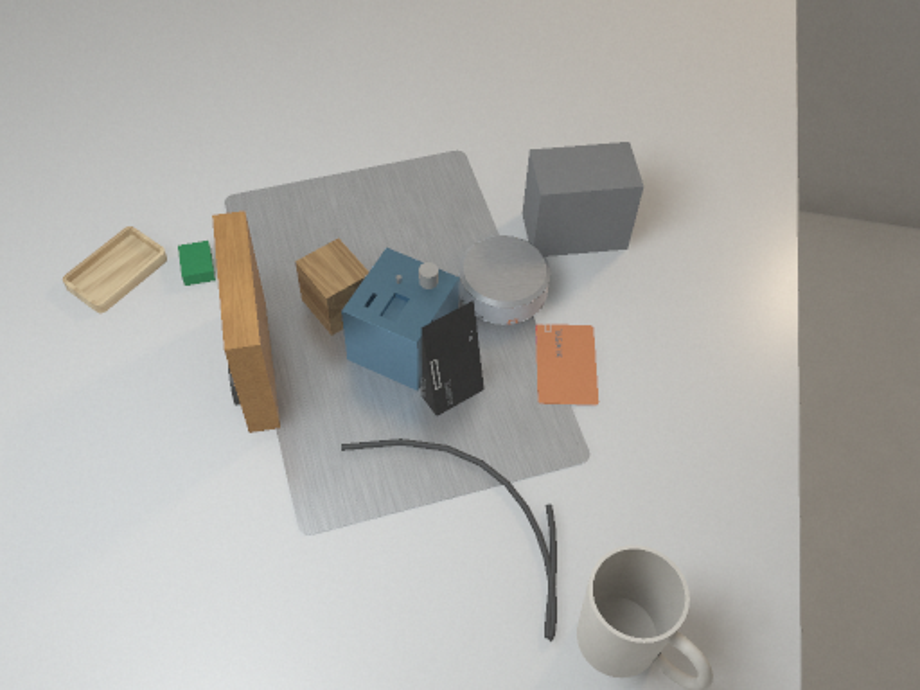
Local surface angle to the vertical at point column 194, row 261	90 deg
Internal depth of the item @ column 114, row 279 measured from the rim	0.3 inches
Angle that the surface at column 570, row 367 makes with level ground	0 deg
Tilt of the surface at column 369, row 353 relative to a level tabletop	90 deg
